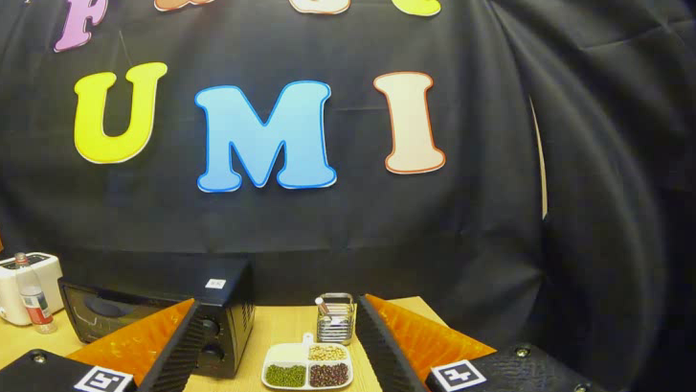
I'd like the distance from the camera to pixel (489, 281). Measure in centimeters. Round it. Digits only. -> 89
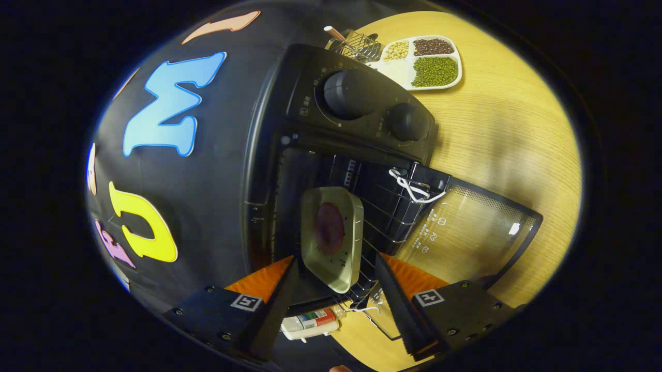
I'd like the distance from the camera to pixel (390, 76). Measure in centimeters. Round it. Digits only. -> 20
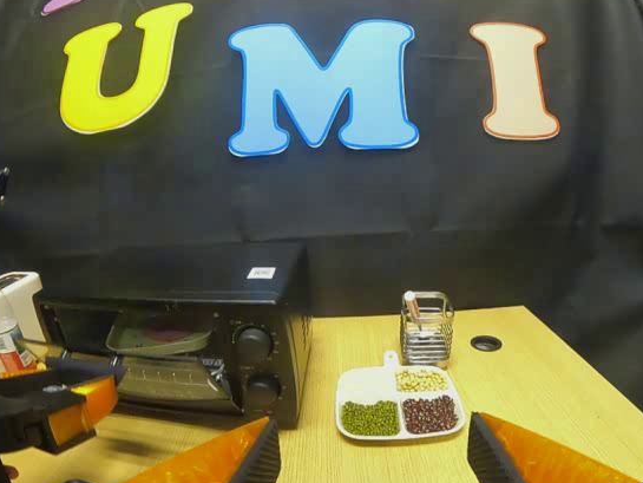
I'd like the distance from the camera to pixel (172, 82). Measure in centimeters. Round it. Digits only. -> 71
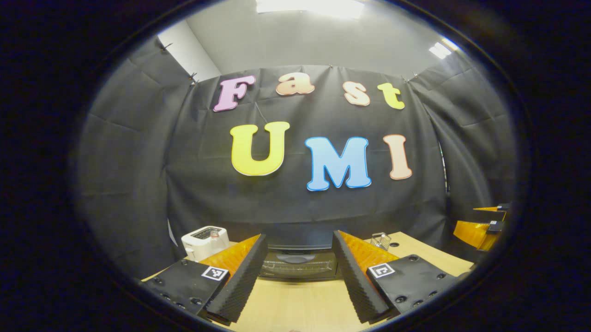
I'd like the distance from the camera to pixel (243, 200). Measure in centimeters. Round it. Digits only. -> 78
